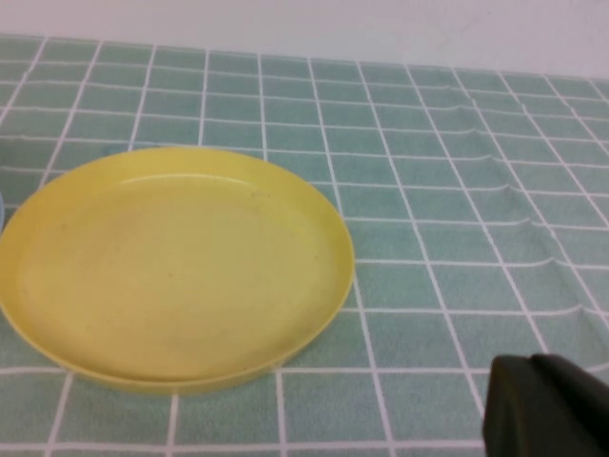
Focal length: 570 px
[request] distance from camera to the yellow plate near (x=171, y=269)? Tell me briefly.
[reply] About 322 millimetres from the camera.
